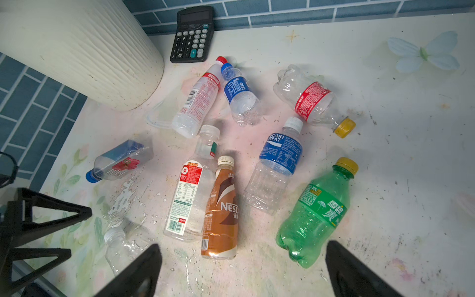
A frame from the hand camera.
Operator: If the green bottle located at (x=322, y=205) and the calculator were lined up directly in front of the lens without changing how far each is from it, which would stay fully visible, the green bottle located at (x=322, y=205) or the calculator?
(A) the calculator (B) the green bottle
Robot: B
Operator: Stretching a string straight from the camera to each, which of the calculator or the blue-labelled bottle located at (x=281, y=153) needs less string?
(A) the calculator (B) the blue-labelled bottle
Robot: B
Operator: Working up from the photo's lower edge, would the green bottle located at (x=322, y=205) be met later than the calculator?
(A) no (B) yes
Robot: A
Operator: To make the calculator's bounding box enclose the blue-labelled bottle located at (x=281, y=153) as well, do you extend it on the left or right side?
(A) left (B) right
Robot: B
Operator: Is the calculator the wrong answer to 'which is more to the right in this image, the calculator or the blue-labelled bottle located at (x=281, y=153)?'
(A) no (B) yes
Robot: B
